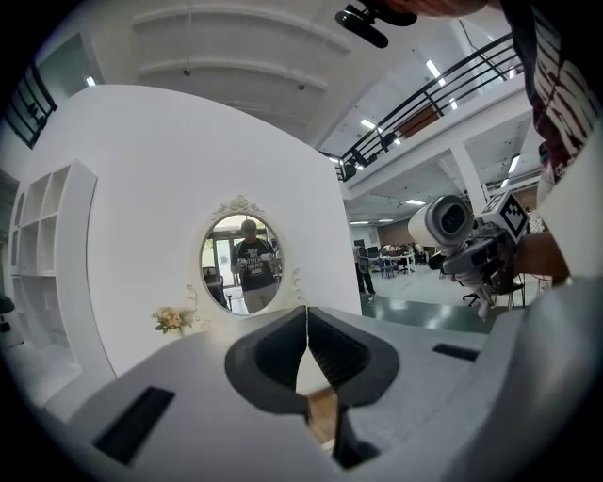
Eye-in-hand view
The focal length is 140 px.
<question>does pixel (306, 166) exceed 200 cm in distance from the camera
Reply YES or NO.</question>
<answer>NO</answer>
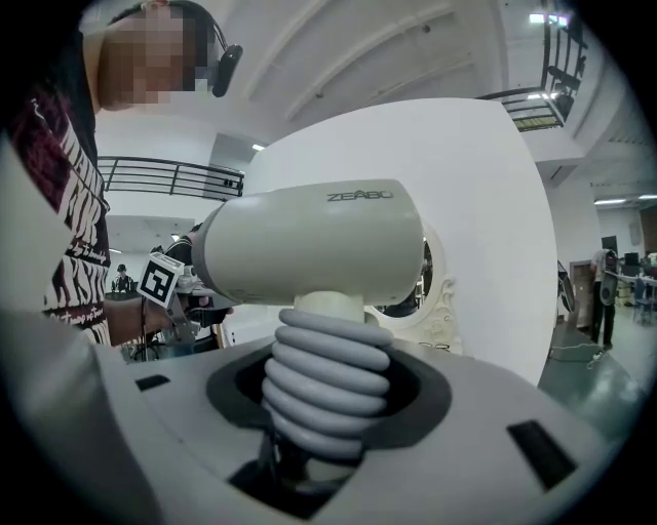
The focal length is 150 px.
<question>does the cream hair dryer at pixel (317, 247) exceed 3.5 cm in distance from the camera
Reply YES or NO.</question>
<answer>YES</answer>
